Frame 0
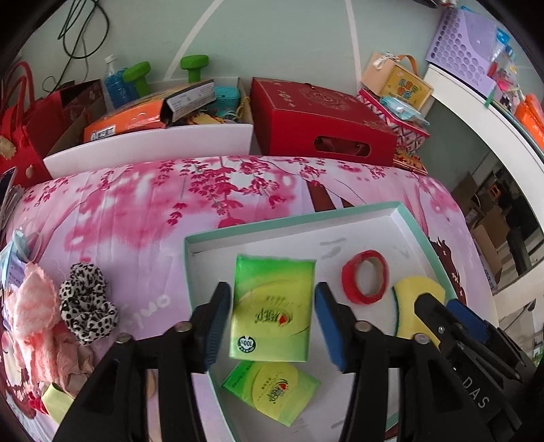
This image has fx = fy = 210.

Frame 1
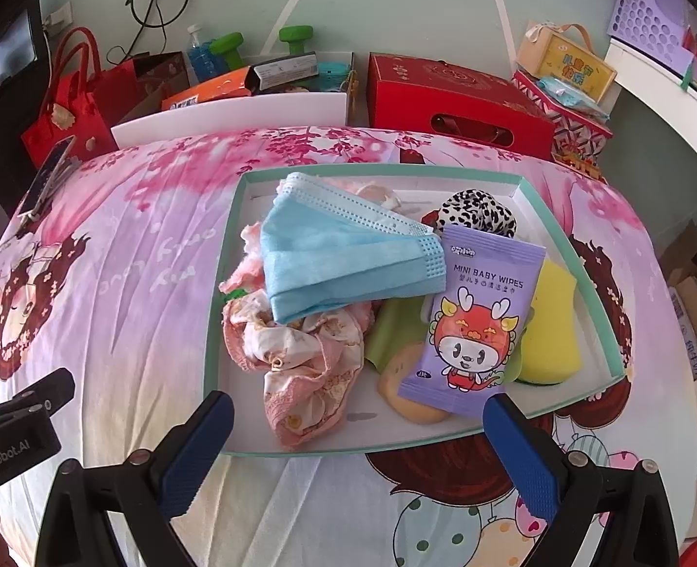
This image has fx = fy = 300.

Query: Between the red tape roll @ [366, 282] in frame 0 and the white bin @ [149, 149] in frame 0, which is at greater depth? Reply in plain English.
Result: It would be the white bin.
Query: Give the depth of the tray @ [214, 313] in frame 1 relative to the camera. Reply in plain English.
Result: The depth is 178mm.
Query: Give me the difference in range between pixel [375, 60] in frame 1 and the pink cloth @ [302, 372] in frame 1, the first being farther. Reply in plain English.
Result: It's 317mm deeper.
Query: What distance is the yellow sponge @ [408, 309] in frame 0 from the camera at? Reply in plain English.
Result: The yellow sponge @ [408, 309] in frame 0 sits about 178mm away.
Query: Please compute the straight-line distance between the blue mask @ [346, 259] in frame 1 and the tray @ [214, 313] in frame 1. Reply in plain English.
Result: roughly 99mm
